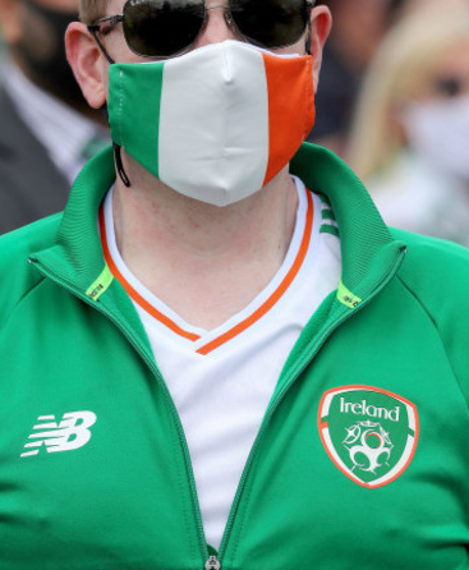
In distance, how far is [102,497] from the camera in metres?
4.50

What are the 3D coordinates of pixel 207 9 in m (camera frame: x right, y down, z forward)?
(-0.04, -0.40, 4.67)

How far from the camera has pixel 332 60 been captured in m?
14.8

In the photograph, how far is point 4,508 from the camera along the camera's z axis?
4.54 metres

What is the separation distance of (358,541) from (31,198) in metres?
2.98

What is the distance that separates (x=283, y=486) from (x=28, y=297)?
536 mm

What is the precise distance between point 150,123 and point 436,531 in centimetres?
75

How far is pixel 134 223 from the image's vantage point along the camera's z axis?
4.97 meters

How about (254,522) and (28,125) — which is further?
(28,125)

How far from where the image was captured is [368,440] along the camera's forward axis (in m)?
4.57

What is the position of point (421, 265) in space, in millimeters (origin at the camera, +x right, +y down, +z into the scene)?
(284, -30, 4887)

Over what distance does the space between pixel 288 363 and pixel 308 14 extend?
569 mm

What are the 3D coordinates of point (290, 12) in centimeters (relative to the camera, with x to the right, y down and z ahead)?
(8, -40, 475)

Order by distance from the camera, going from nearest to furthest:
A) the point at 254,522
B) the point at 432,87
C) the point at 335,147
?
the point at 254,522 < the point at 432,87 < the point at 335,147

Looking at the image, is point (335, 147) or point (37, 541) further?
point (335, 147)

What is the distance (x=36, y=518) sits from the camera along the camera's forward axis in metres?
4.50

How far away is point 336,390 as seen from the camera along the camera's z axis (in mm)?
4616

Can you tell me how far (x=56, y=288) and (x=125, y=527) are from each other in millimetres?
496

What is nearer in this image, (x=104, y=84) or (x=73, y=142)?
(x=104, y=84)

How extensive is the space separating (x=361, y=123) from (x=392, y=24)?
3977 millimetres

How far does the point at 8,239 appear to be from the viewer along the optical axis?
16.6 feet

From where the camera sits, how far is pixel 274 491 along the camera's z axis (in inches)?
178

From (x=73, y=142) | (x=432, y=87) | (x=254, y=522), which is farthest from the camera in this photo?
(x=432, y=87)
